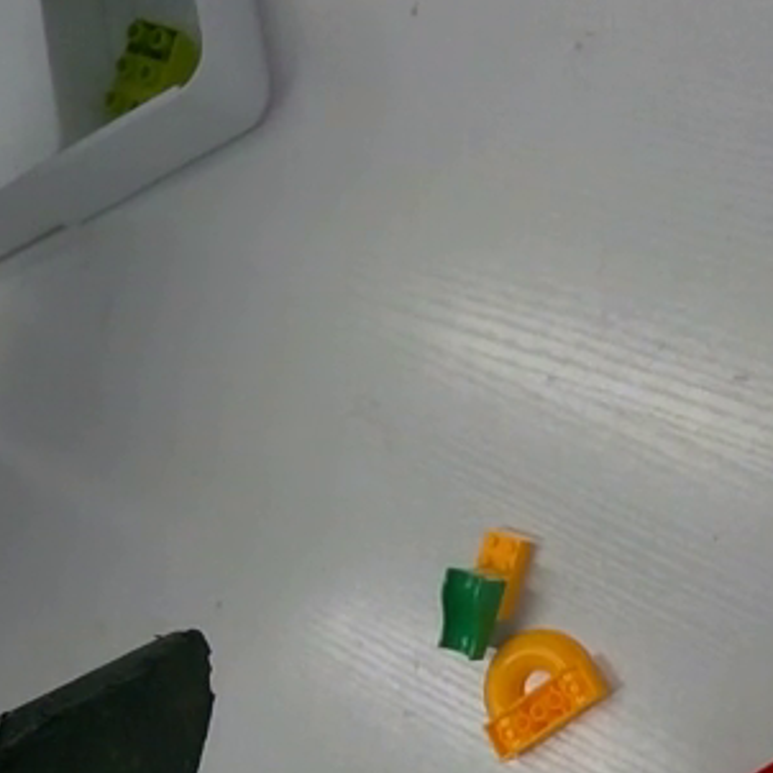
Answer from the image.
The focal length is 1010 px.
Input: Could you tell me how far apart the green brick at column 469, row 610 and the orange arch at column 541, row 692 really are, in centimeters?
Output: approx. 4.0 cm
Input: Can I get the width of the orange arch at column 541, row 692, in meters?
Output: approx. 0.047 m
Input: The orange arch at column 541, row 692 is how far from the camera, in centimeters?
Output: approx. 37.1 cm
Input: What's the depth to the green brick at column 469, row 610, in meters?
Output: approx. 0.369 m
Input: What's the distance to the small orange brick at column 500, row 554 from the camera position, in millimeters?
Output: approx. 382 mm
